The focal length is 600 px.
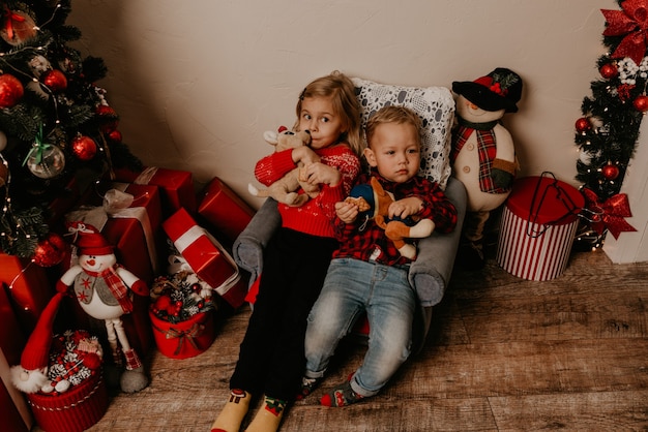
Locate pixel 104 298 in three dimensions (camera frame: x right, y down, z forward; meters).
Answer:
(-0.70, 0.26, 1.91)

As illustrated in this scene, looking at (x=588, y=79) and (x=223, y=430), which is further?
(x=588, y=79)

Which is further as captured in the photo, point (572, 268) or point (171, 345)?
point (572, 268)

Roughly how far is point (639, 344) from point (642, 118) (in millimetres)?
853

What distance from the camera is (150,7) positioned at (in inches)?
84.2

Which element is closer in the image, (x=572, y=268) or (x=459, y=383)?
(x=459, y=383)

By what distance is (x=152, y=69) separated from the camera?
2.27 meters

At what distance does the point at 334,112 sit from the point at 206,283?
763mm

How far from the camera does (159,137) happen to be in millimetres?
2430

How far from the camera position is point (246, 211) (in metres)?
2.42

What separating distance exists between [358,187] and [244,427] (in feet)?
2.80

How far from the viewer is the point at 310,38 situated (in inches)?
86.6

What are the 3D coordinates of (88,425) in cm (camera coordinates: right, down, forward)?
(-75, 67, 192)

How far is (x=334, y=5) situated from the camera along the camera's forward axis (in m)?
2.13

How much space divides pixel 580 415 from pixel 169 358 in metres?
1.41

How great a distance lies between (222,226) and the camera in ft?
7.88

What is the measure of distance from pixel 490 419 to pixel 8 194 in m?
1.59

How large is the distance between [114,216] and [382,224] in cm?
92

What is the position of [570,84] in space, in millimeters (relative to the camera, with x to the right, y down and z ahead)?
(963, -515, 2344)

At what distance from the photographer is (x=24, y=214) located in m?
1.66

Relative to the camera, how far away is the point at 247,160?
2.47m
